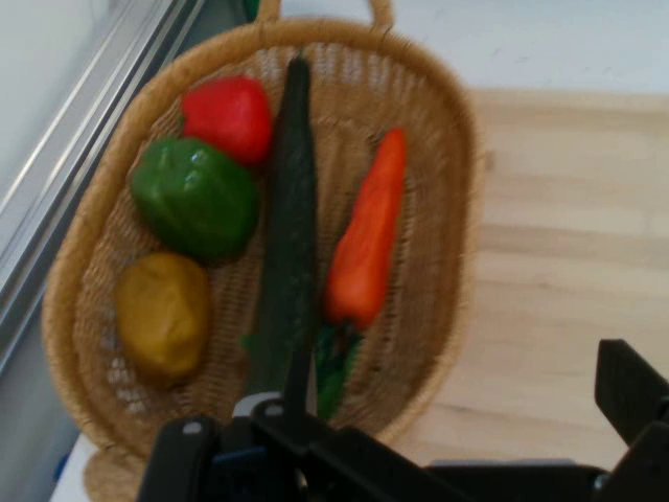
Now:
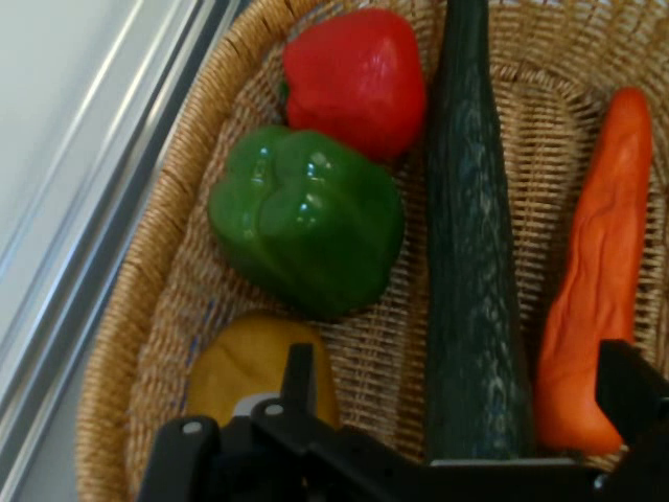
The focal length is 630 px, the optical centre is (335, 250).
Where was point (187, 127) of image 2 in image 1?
[118, 138]
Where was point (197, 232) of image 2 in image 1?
[123, 206]
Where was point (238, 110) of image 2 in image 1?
[153, 134]
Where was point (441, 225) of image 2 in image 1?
[275, 196]
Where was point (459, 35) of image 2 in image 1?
[292, 93]
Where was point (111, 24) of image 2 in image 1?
[64, 89]
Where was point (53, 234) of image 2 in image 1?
[15, 228]
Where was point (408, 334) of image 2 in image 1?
[261, 273]
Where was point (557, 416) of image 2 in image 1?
[335, 297]
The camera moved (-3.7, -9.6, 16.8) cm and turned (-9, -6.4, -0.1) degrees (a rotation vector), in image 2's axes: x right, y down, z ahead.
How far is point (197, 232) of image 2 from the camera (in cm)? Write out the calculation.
Match in image 1: (123, 206)
Lens distortion: small
Corrected for the turn = (123, 206) rotated by (9, 6.4, 0.1) degrees = (195, 107)
Parallax in y = 107 - 232 = -125 px
Pixels from centre = 107 - 250 = -143 px
Depth = (focal length * move down - pixels from centre * move ahead) / parallax = (630 * (-9.6) - (-143) * 16.8) / (-125) = (-6048 - (-2402.4)) / (-125) = -3645.6 / (-125) = 29.2 cm
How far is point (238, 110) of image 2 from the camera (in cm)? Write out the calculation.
Match in image 1: (153, 134)
Lens distortion: small
Corrected for the turn = (153, 134) rotated by (9, 6.4, 0.1) degrees = (222, 32)
Parallax in y = 32 - 110 = -78 px
Pixels from centre = 32 - 250 = -218 px
Depth = (focal length * move down - pixels from centre * move ahead) / parallax = (630 * (-9.6) - (-218) * 16.8) / (-78) = (-6048 - (-3662.4)) / (-78) = -2385.6 / (-78) = 30.6 cm
